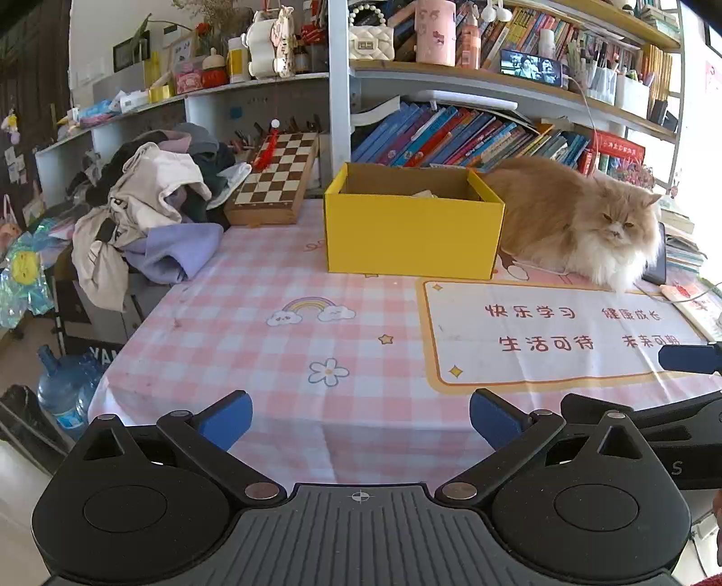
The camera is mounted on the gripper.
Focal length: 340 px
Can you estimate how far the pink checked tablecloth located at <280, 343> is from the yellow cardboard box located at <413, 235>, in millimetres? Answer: 220
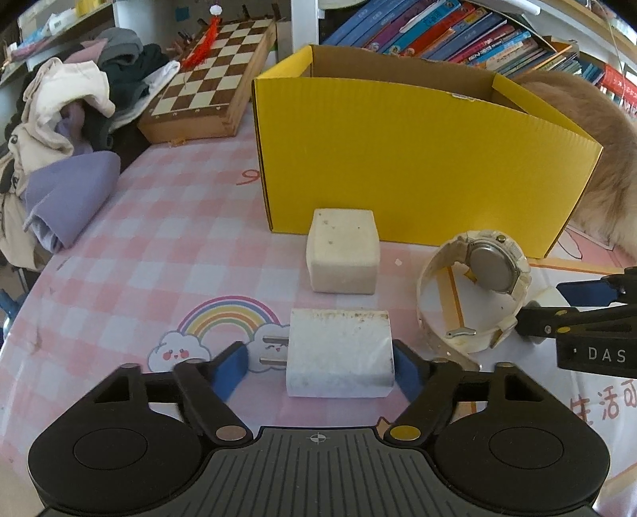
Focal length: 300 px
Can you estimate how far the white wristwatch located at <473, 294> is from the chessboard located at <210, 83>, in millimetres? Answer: 404
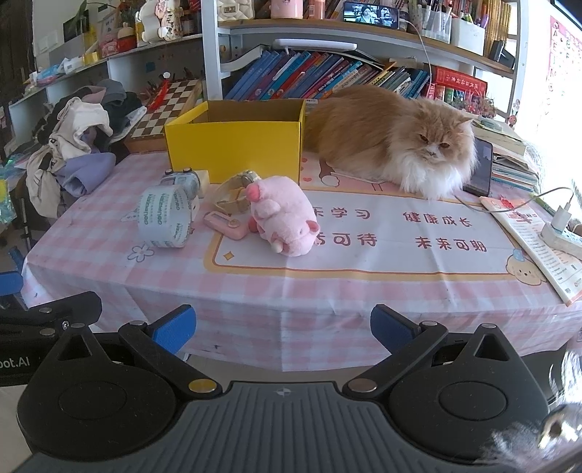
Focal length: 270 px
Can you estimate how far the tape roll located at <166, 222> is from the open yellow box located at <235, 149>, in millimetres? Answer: 197
